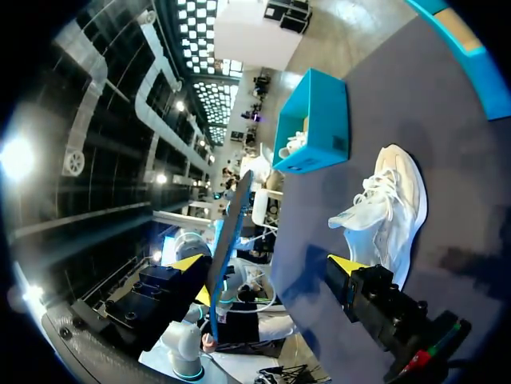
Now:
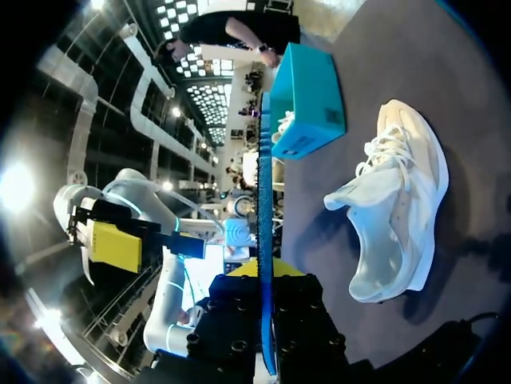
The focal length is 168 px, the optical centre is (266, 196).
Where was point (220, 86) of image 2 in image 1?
[227, 86]
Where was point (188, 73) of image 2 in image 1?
[197, 68]
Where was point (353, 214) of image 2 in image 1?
[347, 233]
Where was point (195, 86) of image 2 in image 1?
[202, 83]
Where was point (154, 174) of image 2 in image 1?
[150, 164]
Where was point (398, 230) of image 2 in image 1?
[380, 248]
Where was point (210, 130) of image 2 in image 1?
[210, 128]
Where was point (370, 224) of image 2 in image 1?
[360, 242]
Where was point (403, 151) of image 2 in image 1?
[391, 190]
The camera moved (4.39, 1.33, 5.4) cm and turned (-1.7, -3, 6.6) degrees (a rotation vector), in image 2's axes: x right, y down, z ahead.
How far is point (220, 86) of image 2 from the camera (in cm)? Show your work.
In image 1: (227, 86)
Lens distortion: too large to triangulate
Depth ≈ 605.6 cm
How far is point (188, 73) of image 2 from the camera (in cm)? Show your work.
In image 1: (197, 68)
Lens distortion: too large to triangulate
Depth ≈ 521.2 cm
